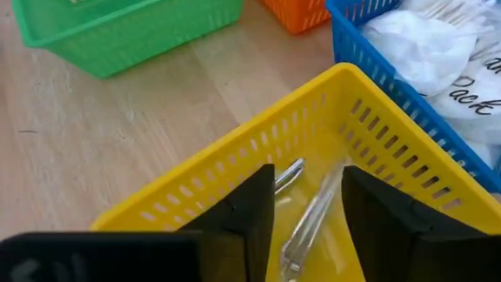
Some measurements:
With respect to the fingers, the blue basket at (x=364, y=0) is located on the right.
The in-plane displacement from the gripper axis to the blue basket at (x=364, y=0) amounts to 0.047 m to the right and 0.069 m up.
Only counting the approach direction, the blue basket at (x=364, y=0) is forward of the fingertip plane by 0.114 m.
